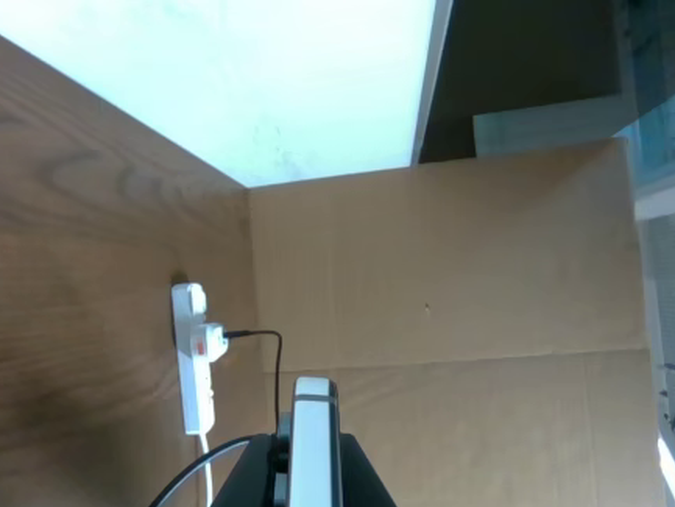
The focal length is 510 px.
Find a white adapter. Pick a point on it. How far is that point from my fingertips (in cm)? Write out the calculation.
Where the fingertips would meet: at (301, 460), depth ≈ 9.5 cm
White adapter: at (200, 340), depth ≈ 67.0 cm
Ahead = object depth - fingertip depth = 67.0 - 9.5 = 57.5 cm
Right of the fingertips ≈ -14.0 cm
Down from the fingertips ≈ 4.5 cm
Total distance = √(ahead² + right² + down²) = √(57.5² + (-14.0)² + 4.5²) = 59.4 cm
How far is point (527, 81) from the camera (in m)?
0.970
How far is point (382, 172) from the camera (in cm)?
105.6
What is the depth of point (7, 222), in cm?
39.9
